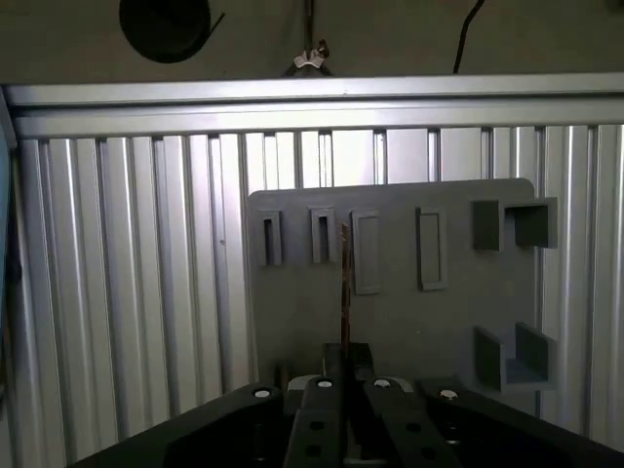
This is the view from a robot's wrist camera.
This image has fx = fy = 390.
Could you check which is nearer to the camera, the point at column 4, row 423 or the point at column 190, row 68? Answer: The point at column 4, row 423.
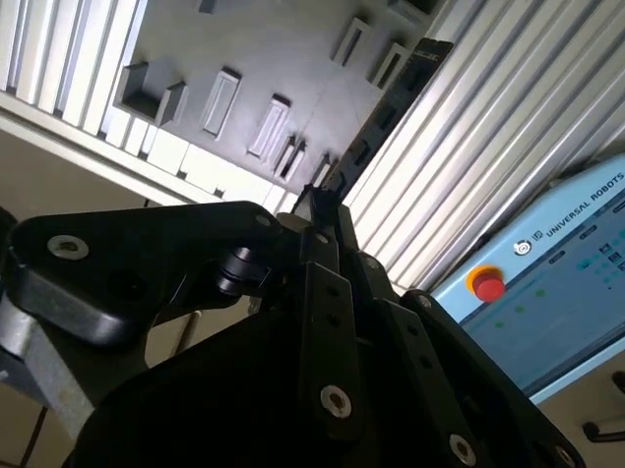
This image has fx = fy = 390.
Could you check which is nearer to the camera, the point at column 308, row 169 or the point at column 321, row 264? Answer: The point at column 321, row 264.
